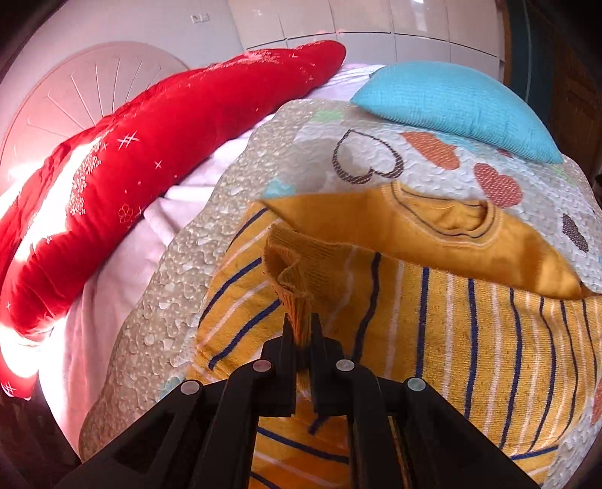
What's the depth of the surface at (151, 167) in this frame? [cm] Answer in JSON. Answer: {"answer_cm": 30.8}
What's the distance to the surface at (455, 280) from the camera position? [cm] Answer in JSON. Answer: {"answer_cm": 14.9}
Who's closer to the camera, the surface at (242, 214) or the surface at (350, 114)? Answer in JSON. Answer: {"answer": "surface at (242, 214)"}
I want to know how far the surface at (189, 255) is from the camera. [cm] Answer in JSON. Answer: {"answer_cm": 25.6}
What's the z-distance of the surface at (406, 196) from the camera? [cm] Answer in JSON. Answer: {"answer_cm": 23.8}
Checking: how far is the surface at (111, 337) from my camera right now? [cm] Answer in JSON. Answer: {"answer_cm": 21.7}
